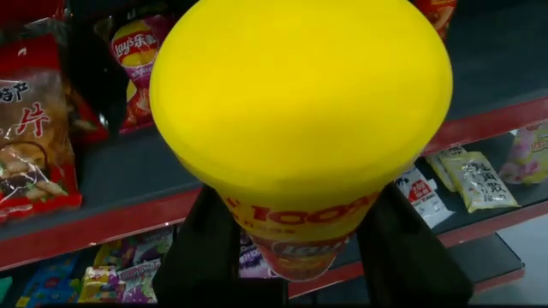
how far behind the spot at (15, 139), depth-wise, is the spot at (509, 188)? 16.2 in.
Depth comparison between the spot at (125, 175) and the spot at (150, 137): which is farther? The spot at (150, 137).
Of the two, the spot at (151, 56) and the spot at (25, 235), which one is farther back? The spot at (151, 56).
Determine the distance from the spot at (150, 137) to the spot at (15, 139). 6.7 in.
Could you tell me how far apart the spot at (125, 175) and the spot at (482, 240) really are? 53.0 in.
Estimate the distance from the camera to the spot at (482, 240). 45.4 in.
